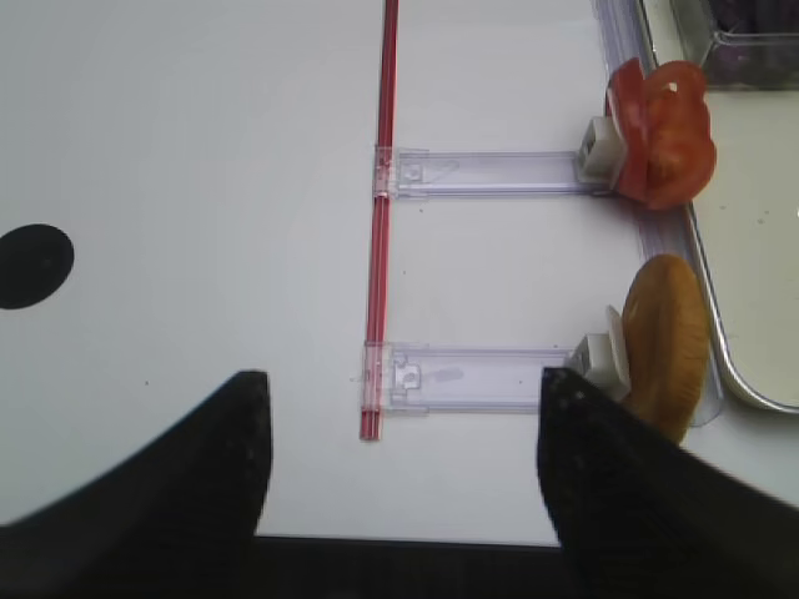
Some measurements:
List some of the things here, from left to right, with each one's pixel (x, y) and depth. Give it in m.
1. black disc: [35, 260]; 0.390 m
2. red strip: [370, 428]; 0.330 m
3. clear plastic rail: [412, 174]; 0.409 m
4. red toy tomato: [662, 119]; 0.367 m
5. orange toy bread: [666, 323]; 0.256 m
6. metal tray: [752, 337]; 0.345 m

